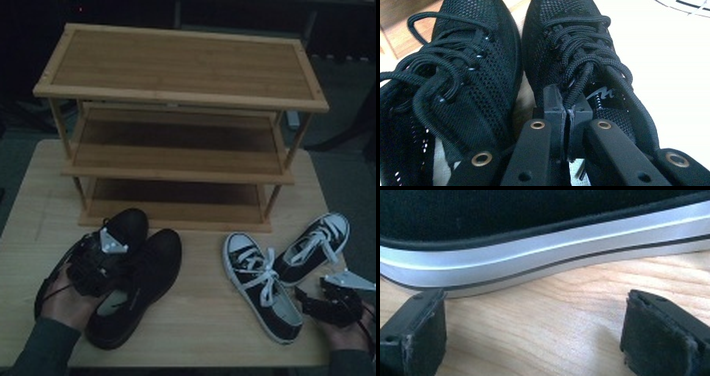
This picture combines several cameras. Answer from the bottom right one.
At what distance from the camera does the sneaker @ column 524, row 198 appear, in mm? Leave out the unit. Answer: 106
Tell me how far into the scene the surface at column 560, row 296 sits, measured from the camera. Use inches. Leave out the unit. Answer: 5.6
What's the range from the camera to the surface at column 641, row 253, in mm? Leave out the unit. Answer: 143
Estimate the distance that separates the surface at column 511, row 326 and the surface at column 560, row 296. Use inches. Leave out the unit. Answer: 1.1
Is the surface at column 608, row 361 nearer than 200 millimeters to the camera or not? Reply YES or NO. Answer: YES.
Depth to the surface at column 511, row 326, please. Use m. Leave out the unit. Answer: 0.136
